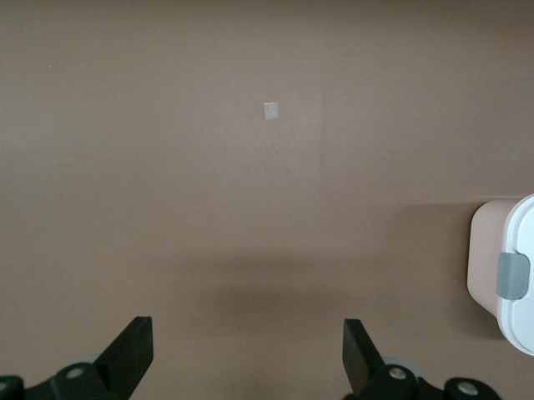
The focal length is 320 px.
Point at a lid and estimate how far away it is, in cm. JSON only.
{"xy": [516, 279], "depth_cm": 43.7}
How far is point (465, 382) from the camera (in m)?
0.097
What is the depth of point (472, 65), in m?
0.530
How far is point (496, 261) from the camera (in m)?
0.466
